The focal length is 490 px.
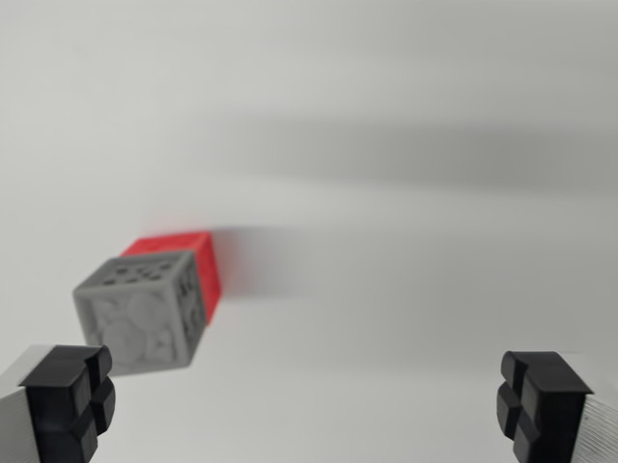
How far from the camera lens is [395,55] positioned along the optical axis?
0.338 m

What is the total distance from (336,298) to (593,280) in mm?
203

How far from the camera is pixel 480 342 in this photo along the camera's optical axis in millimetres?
402

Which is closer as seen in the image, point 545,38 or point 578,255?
point 545,38

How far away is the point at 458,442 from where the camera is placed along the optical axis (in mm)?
429

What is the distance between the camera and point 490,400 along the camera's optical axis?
41.8 cm

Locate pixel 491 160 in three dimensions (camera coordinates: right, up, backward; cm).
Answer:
(12.8, 5.3, -35.9)

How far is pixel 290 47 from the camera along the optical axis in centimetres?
33.5

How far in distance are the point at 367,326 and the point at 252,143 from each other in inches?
6.74

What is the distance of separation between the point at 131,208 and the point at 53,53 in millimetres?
116

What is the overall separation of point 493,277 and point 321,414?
18.4 centimetres

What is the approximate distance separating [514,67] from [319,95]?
13.6cm

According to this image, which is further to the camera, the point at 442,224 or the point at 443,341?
the point at 443,341

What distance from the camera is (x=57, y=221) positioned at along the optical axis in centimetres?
36.7

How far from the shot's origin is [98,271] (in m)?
0.293

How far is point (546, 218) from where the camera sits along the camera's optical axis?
1.222 feet

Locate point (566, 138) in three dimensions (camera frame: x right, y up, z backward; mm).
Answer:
(180, 68, -356)

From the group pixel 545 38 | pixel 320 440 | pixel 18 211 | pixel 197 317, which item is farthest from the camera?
pixel 320 440

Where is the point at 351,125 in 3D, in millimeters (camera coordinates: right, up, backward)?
(25, 77, -351)

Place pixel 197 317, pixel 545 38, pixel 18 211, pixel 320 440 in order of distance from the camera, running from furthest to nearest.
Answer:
pixel 320 440 → pixel 18 211 → pixel 545 38 → pixel 197 317

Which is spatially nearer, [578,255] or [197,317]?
[197,317]

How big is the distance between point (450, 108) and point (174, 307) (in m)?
0.230

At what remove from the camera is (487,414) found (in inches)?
16.60
